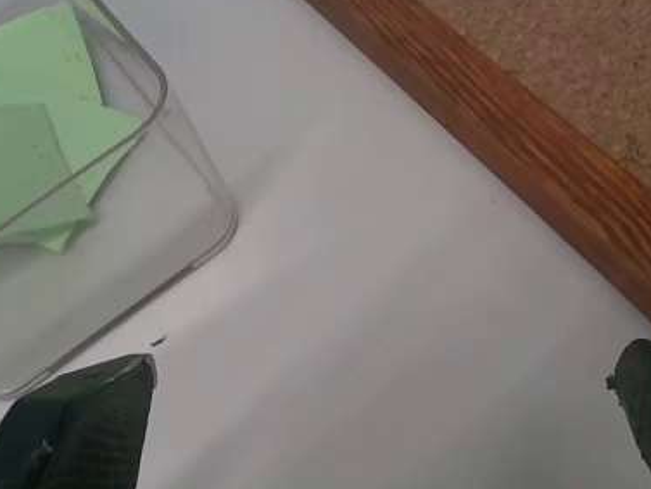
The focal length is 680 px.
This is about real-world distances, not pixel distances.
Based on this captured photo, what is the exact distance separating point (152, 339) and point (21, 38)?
134 mm

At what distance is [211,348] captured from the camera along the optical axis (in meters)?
0.184

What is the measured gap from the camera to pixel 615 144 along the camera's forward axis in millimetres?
182

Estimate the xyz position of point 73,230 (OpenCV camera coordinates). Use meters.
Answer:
(-0.074, -0.004, 0.201)

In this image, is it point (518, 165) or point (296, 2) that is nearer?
point (518, 165)

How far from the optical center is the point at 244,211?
0.675 feet

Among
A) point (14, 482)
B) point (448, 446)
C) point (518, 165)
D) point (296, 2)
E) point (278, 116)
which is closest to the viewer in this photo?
point (14, 482)

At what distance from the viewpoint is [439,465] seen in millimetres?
152

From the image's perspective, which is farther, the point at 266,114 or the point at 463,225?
the point at 266,114

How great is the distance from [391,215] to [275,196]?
0.036m

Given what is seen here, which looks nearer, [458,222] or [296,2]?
[458,222]

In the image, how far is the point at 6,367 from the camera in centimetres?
19.4

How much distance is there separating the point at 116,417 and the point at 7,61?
0.673ft

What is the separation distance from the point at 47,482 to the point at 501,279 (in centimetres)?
13.3

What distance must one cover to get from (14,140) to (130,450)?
6.48 inches

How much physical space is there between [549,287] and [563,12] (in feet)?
0.302

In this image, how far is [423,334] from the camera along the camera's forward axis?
0.171 metres

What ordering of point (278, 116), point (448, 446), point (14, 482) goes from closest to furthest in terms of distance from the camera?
point (14, 482) < point (448, 446) < point (278, 116)

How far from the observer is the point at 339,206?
199 millimetres

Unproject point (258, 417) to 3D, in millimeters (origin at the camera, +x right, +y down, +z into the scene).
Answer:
(-17, 44, 170)

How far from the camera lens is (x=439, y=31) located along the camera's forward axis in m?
0.214

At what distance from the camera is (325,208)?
200 millimetres

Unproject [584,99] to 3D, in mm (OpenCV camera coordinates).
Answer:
(72, -40, 193)
